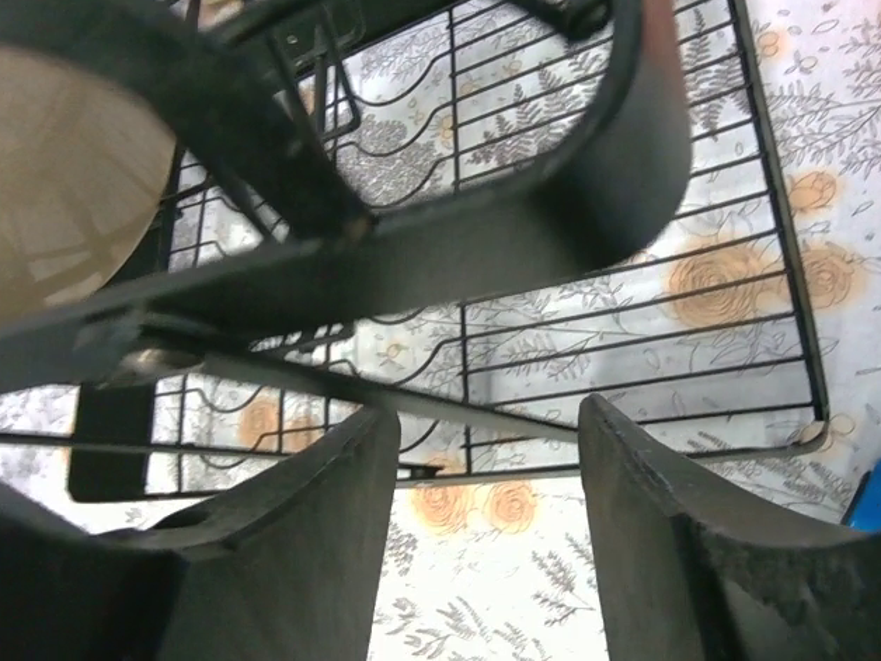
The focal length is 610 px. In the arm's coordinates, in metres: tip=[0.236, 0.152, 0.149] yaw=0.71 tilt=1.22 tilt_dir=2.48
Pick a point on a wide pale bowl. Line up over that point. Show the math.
Wide pale bowl: pixel (31, 149)
Going straight down, the gripper lands at: (649, 453)
Gap right in the image ≈ -0.042 m
Gap up in the image ≈ 0.037 m
Image right, in the arm's axes = (cos(yaw), sin(yaw)) = (cos(0.71), sin(0.71)) = (0.758, 0.652)
Image up, in the arm's axes = (-sin(yaw), cos(yaw)) = (-0.652, 0.758)
Move = gap right · image right + gap up · image up = -0.042 · (0.758, 0.652) + 0.037 · (-0.652, 0.758) = (-0.056, 0.001) m
New position = tip + move = (0.236, 0.152) + (-0.056, 0.001) = (0.180, 0.153) m
Distance to move = √((-0.056)² + 0.001²) = 0.056 m
Lined up before the move (within 0.02 m)? 0.056 ≥ 0.02, so no
